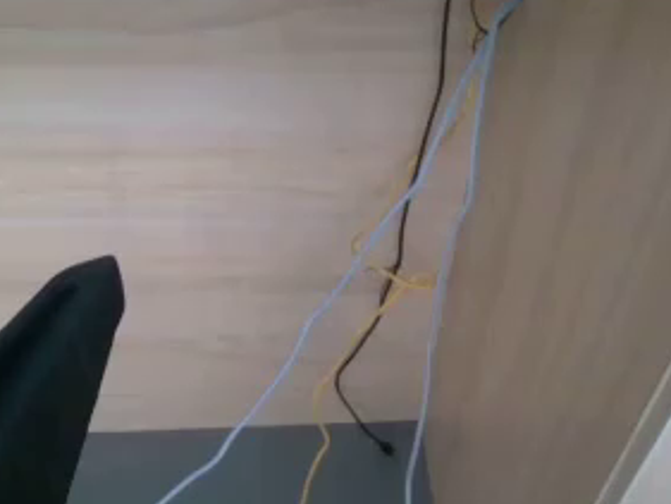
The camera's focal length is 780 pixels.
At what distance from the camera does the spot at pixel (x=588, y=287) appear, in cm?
56.6 cm

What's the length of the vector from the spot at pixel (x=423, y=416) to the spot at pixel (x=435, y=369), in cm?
11.4 cm

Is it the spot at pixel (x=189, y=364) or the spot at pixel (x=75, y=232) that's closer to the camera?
The spot at pixel (x=75, y=232)

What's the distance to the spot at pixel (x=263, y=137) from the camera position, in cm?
87.5 cm

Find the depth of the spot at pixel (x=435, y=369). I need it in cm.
109.2 cm

